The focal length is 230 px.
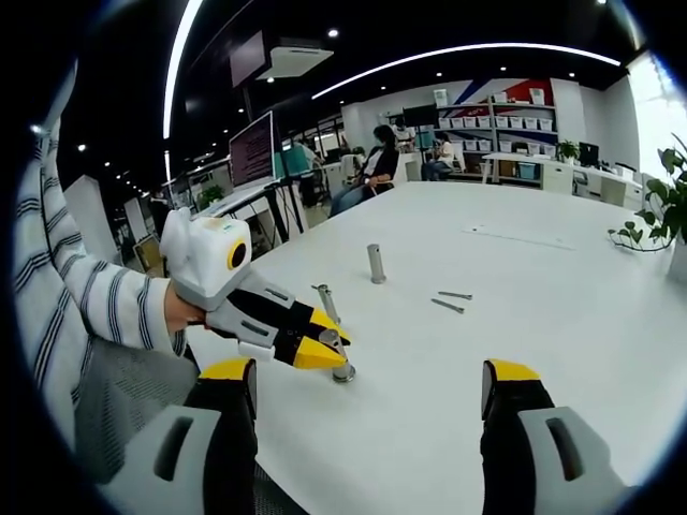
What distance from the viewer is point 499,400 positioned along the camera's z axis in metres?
0.092

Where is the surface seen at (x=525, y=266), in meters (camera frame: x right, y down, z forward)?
(0.300, 0.006, 0.328)

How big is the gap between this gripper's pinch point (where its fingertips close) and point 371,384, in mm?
113

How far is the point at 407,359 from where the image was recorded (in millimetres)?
236

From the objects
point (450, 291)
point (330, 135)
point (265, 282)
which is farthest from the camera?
point (330, 135)

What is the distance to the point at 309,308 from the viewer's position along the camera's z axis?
225 mm

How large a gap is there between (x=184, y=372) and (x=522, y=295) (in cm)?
51.9

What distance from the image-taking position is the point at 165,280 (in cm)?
16.9

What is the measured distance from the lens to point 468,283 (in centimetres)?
32.9

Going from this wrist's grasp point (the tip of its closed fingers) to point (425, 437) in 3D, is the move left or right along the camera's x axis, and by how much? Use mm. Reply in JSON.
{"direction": "right", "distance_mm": 56}

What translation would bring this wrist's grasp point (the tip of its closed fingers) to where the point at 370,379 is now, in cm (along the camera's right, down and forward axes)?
(1.0, 6.3, 9.7)

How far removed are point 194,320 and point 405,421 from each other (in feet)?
0.723

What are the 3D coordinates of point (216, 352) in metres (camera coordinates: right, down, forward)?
(-0.224, 0.142, 0.290)

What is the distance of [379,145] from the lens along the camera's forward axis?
7.389 ft

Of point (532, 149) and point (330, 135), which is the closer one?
point (532, 149)

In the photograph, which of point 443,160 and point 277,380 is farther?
point 443,160

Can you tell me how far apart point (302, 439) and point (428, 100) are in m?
6.202

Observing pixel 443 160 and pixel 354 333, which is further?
pixel 443 160

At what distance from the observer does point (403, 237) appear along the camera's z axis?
526 millimetres

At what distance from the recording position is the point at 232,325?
16.3cm

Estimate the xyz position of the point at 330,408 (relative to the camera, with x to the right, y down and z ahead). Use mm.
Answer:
(-28, 148, 197)

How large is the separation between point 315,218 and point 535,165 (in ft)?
14.799

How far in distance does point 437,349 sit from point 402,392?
0.068 meters

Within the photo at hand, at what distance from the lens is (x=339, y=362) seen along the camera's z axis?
0.621 feet

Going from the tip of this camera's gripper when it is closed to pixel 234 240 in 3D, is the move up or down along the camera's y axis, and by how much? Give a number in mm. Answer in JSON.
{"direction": "up", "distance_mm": 79}

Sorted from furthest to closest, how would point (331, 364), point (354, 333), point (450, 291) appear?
1. point (450, 291)
2. point (354, 333)
3. point (331, 364)

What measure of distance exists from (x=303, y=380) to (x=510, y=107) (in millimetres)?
5612
